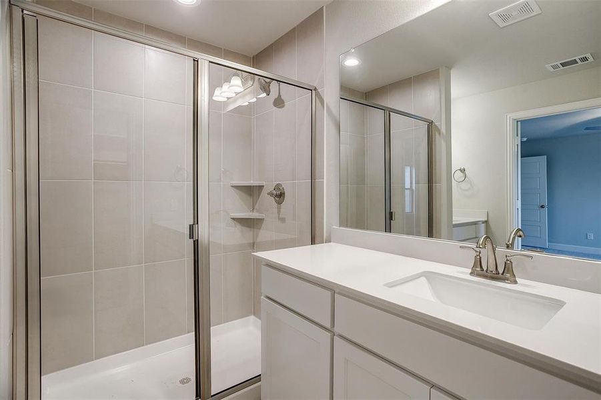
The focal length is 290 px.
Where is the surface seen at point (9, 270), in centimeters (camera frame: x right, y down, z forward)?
(-102, 25, 101)

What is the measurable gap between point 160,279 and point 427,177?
1478 millimetres

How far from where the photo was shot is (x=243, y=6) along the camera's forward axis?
5.91 ft

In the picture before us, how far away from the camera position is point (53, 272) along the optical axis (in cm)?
125

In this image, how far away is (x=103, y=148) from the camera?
1422 millimetres

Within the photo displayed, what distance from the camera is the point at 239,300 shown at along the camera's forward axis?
175cm

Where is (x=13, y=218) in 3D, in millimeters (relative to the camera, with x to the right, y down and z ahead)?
(-1068, 68, 1078)

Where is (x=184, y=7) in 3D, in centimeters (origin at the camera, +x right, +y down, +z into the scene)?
(-72, -119, 179)

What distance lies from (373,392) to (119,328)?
142cm

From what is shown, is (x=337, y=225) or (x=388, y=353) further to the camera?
(x=337, y=225)

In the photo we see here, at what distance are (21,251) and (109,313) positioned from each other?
2.05 ft

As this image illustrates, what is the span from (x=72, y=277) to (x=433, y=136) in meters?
1.83

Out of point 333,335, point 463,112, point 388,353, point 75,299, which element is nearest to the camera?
point 388,353

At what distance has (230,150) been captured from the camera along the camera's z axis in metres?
1.60

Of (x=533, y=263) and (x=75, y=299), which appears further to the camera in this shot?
(x=75, y=299)

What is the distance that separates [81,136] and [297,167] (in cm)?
114

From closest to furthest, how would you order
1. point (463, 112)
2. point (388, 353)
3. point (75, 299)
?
point (388, 353) < point (463, 112) < point (75, 299)

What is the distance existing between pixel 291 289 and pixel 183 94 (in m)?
1.11

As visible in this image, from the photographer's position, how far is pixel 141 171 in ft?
4.94

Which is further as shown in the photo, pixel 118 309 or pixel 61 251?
pixel 118 309

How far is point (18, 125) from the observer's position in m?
1.07

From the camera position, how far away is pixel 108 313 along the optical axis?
1.56 metres

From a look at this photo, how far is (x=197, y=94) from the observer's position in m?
1.44
